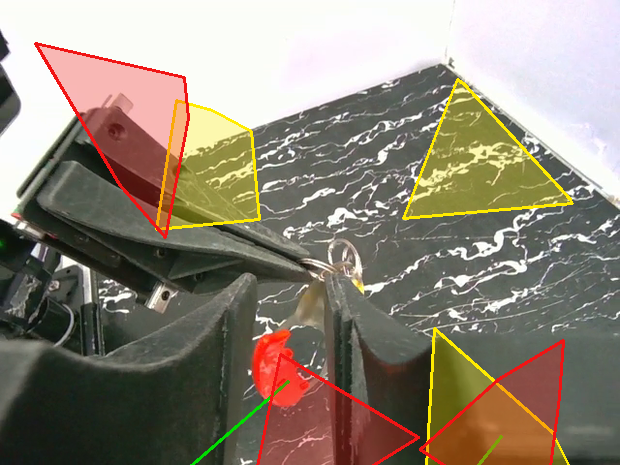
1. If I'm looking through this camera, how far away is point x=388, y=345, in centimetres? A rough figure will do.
7 centimetres
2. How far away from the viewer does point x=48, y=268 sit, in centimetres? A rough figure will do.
45 centimetres
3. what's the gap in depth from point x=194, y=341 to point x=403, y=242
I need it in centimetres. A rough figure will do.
44 centimetres
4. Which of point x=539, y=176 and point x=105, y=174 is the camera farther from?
point x=539, y=176
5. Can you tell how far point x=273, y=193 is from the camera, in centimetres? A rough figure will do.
60 centimetres
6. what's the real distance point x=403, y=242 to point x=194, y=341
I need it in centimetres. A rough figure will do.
47 centimetres
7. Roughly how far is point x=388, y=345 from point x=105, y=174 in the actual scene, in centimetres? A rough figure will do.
16 centimetres
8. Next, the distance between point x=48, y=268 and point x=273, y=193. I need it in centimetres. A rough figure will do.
31 centimetres
